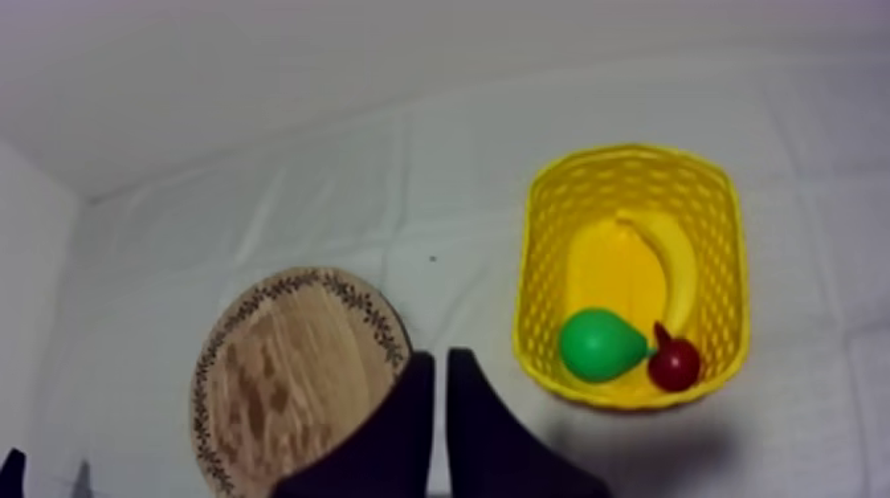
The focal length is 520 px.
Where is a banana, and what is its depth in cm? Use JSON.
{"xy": [668, 270], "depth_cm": 44.8}
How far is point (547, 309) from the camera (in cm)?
44.3
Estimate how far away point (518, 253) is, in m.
0.53
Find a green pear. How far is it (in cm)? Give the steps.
Pixel: (599, 346)
Edge pixels: (565, 366), (629, 323)
Apparent span = sqrt((629 - 565)^2 + (366 - 323)^2) = 77 px
True span ≈ 6.4 cm
Depth = focal length * true span / apparent span = 520 * 6.4 / 77 = 43.2 cm
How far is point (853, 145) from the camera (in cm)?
46.2
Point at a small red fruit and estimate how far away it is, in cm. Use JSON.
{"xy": [673, 362], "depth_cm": 38.9}
